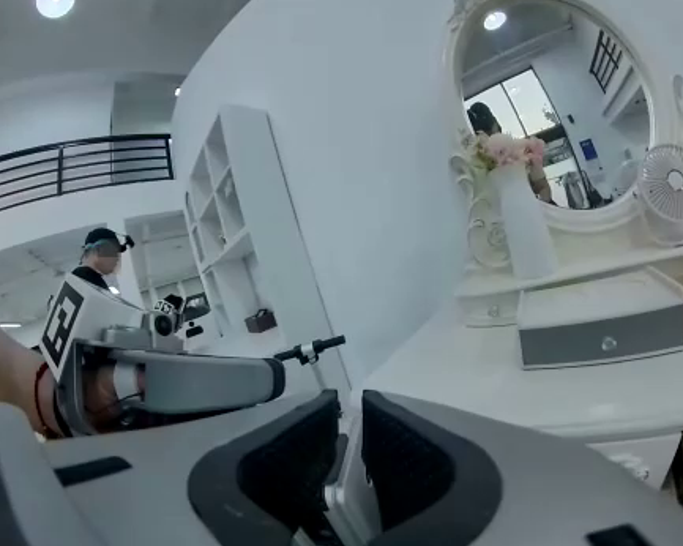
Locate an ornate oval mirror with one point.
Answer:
[554, 130]

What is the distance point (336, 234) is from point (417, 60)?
2.200 ft

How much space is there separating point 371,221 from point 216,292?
1250mm

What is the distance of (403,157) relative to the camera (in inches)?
27.13

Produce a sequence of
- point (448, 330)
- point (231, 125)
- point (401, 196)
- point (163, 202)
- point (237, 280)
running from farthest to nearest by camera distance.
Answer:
point (163, 202) → point (237, 280) → point (231, 125) → point (401, 196) → point (448, 330)

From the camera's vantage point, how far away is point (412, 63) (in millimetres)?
574

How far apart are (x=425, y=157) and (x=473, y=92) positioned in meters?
0.228

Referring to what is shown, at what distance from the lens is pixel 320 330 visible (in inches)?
42.64

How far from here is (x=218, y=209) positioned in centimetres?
111.4

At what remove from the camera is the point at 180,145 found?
228.8cm

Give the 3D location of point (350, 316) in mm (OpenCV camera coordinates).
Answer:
(40, 185, 1002)

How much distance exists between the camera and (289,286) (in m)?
1.015

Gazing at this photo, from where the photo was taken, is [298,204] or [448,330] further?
[298,204]

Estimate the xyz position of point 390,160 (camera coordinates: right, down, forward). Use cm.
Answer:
(15.8, -36.6, 72.2)

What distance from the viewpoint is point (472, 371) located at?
352mm

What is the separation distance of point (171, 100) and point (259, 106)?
137.35 inches

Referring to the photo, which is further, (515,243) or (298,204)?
(298,204)

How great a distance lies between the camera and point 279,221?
3.404 feet
